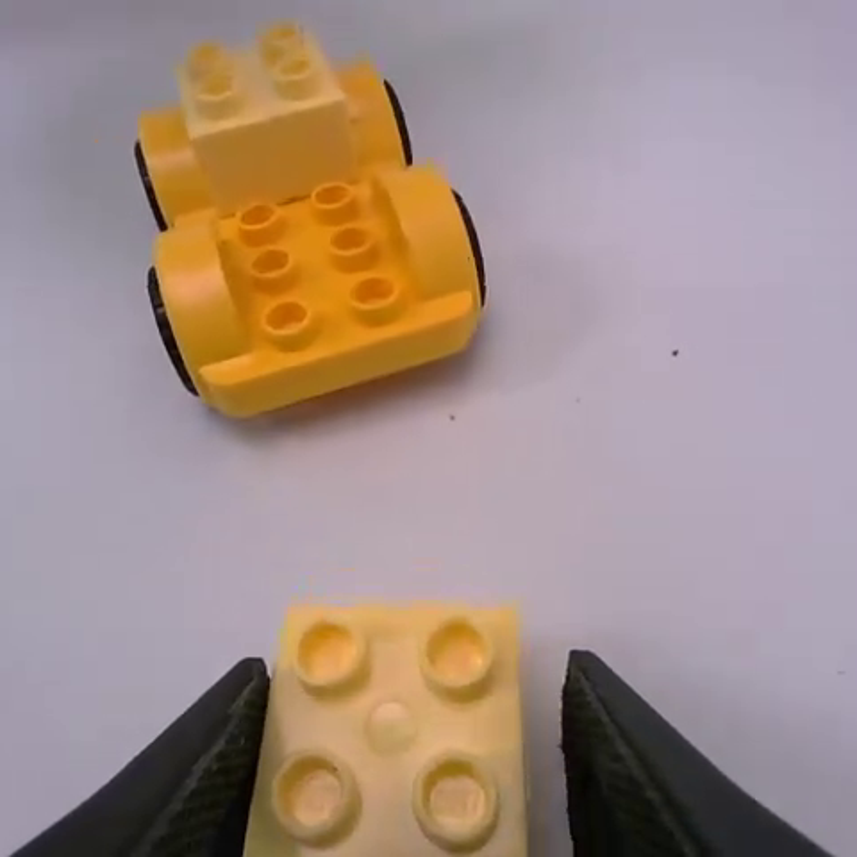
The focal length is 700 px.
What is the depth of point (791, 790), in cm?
9.3
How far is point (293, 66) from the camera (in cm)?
14.1
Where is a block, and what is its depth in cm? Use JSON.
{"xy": [395, 722], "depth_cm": 8.3}
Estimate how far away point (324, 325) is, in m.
0.125
